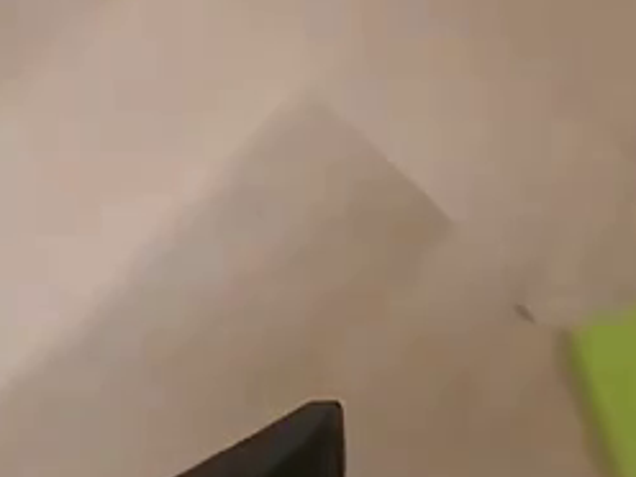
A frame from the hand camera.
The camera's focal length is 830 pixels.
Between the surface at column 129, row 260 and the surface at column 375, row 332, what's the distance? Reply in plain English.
Straight line: 5.9 cm.
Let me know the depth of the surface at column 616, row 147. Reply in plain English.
That's 20.8 cm.
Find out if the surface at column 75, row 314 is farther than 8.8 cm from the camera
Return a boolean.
true
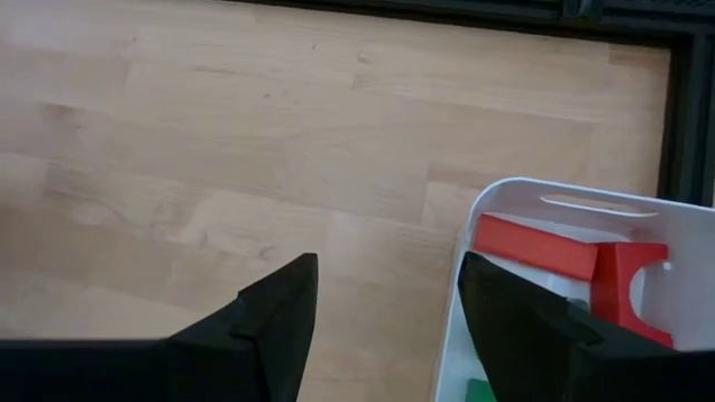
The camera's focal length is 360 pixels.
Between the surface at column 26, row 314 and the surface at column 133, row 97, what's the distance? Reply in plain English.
Straight line: 19.7 cm.
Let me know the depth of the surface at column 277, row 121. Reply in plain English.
That's 28.9 cm.
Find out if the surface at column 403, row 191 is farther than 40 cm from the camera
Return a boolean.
false
